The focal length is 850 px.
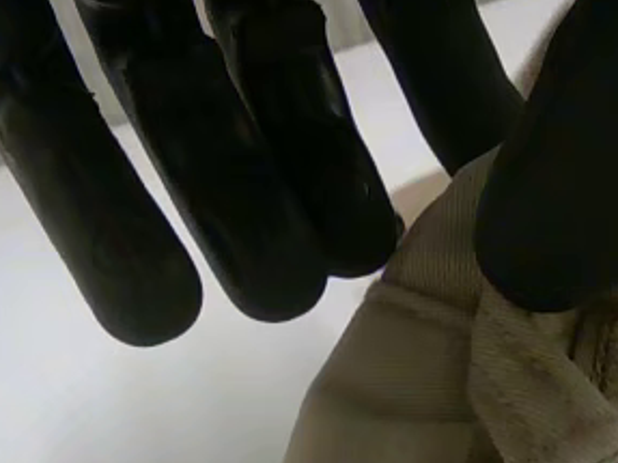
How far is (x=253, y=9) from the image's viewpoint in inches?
5.88

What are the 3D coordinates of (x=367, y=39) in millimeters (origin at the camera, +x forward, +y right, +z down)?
(660, 45, -144)

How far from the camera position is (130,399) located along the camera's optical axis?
342mm

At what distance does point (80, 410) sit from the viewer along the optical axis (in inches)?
13.43

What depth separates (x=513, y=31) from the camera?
0.614m

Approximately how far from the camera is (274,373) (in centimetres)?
34.1

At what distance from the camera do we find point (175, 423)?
1.068 feet

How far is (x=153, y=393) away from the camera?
342mm

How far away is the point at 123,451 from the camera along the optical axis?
0.317 meters

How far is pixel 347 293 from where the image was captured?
0.380 meters
